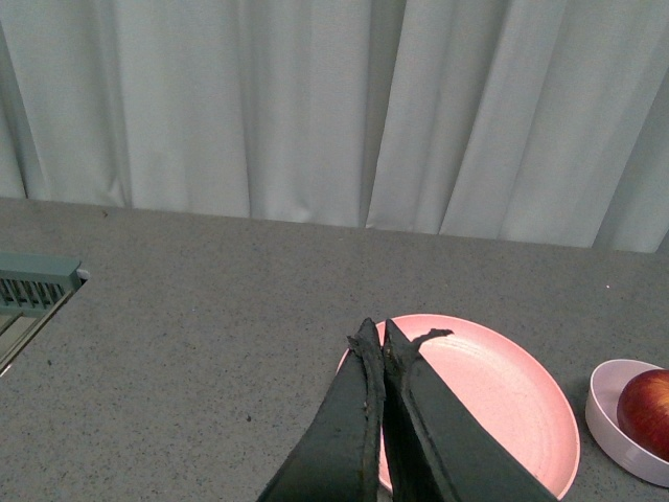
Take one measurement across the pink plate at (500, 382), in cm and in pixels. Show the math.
True size ≈ 19.5 cm
Opposite edges: (431, 315), (578, 461)
Size in the image = √((578 - 431)² + (461 - 315)²) = 207 px
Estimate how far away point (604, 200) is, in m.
0.66
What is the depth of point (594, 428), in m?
0.39
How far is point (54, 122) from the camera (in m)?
0.64
